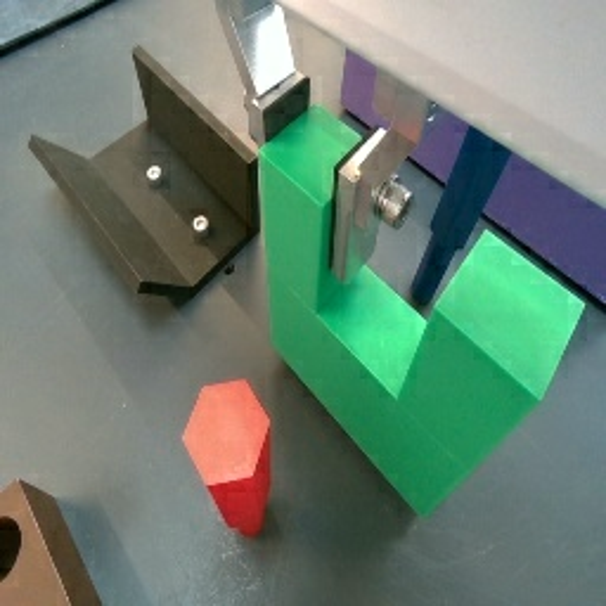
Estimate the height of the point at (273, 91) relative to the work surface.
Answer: 11.3 cm
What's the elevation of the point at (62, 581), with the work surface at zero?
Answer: 2.8 cm
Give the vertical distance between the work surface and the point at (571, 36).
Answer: 16.7 cm
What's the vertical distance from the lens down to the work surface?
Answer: 19.4 cm
